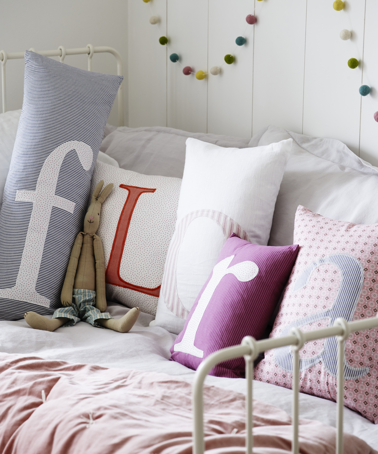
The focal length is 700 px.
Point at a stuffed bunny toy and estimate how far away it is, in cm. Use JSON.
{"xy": [86, 281], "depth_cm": 159.5}
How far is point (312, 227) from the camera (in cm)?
132.8
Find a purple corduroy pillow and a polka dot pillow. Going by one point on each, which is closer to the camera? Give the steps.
Purple corduroy pillow: pixel (234, 303), depth ≈ 129.6 cm
Polka dot pillow: pixel (135, 233), depth ≈ 160.8 cm
Comparison: 129.6 < 160.8
Closer to the camera: purple corduroy pillow
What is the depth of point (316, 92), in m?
1.720
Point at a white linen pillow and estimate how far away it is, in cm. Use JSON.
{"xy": [216, 215], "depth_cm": 146.3}
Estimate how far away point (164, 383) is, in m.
1.166
